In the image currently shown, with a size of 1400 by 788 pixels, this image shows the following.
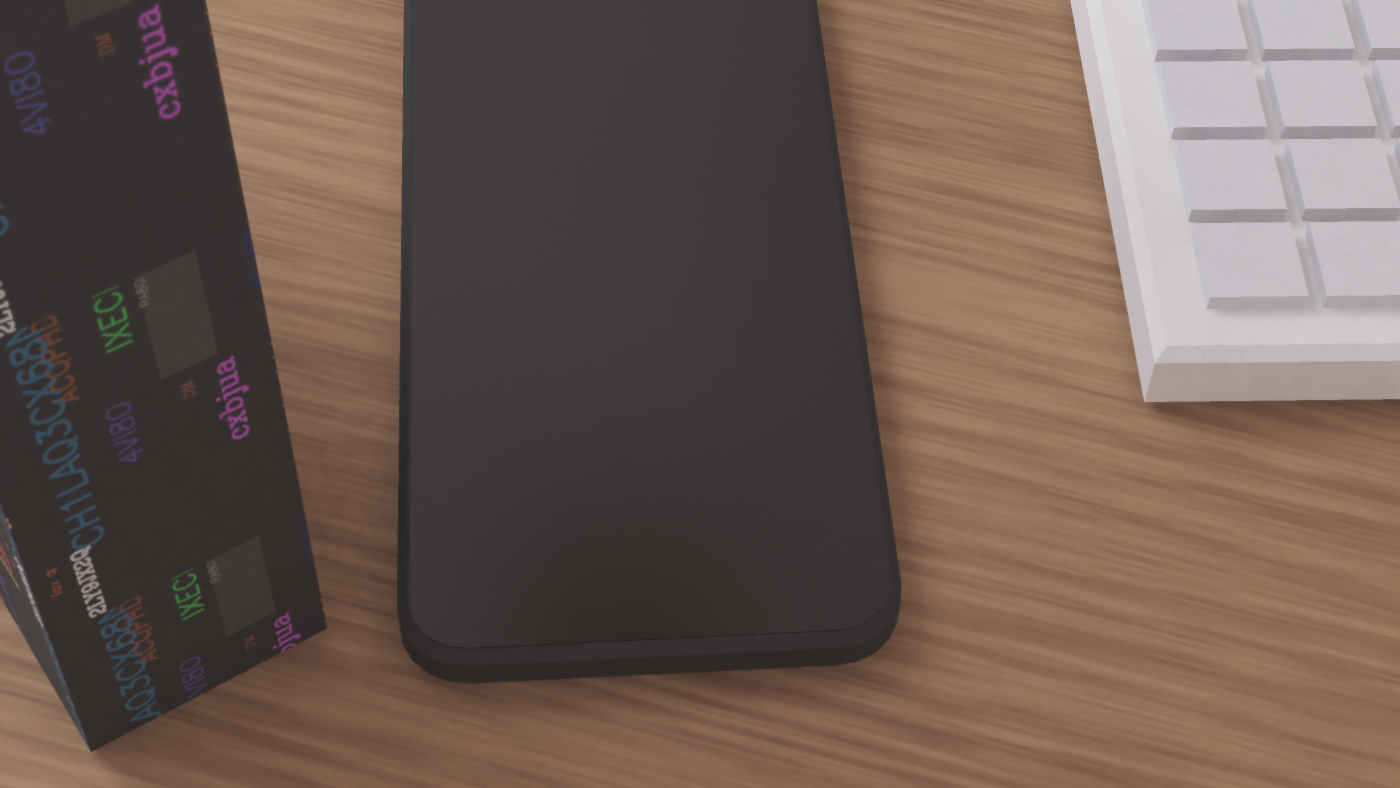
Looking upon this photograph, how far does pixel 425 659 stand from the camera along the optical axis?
349 millimetres

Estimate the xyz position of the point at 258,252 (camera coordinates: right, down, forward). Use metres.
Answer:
(-0.075, -0.024, 0.405)

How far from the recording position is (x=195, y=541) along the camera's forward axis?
1.063 ft

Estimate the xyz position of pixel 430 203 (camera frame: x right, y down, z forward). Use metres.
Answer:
(-0.046, -0.032, 0.402)

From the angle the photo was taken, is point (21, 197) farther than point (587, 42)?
No

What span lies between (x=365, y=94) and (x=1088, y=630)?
16.5 cm

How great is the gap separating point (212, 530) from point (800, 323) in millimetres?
108

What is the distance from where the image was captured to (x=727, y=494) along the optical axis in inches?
14.39

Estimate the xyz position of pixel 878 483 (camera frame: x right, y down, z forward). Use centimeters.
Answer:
(2.8, 1.4, 36.8)

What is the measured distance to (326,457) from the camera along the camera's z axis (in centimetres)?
37.9

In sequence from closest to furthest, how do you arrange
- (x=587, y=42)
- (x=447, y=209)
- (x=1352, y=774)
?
(x=1352, y=774)
(x=447, y=209)
(x=587, y=42)

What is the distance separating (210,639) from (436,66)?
126 mm

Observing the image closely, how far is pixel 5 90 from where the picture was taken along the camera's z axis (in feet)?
0.823

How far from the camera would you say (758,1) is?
0.434 meters

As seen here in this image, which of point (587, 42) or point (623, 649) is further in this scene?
point (587, 42)

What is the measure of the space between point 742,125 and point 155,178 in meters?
0.160

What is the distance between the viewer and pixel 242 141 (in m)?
0.421

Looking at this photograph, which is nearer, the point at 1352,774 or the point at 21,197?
the point at 21,197

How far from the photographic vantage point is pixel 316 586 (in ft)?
1.143

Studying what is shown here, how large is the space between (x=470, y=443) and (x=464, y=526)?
1.6 cm

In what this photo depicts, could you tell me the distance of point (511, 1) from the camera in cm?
43.3

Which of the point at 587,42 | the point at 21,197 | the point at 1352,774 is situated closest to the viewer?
the point at 21,197

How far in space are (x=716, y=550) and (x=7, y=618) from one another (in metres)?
0.108
